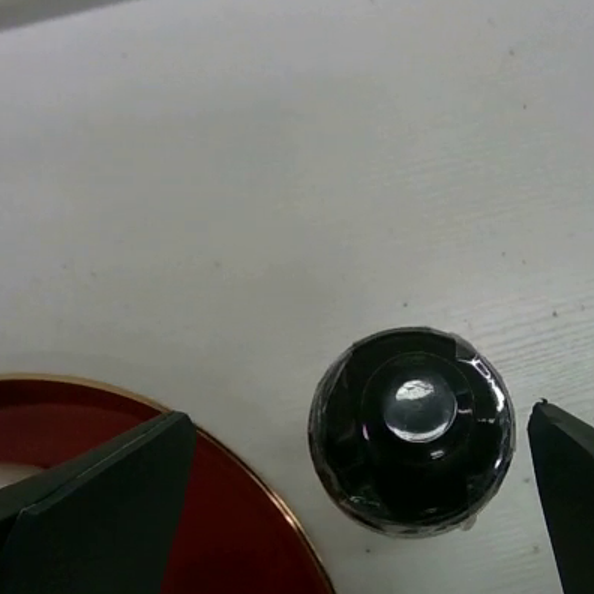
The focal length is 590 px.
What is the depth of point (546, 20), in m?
0.31
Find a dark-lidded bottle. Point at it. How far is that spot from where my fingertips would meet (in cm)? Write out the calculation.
Where the fingertips would meet: pixel (359, 422), depth ≈ 14.9 cm
Dark-lidded bottle: pixel (411, 431), depth ≈ 14.6 cm
Forward = object depth - fingertip depth = 14.6 - 14.9 = -0.3 cm
Right of the fingertips ≈ 1.3 cm
Down from the fingertips ≈ 0.2 cm
Total distance = √(forward² + right² + down²) = √((-0.3)² + 1.3² + 0.2²) = 1.3 cm
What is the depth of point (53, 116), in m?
0.30
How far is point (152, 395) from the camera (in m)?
0.27
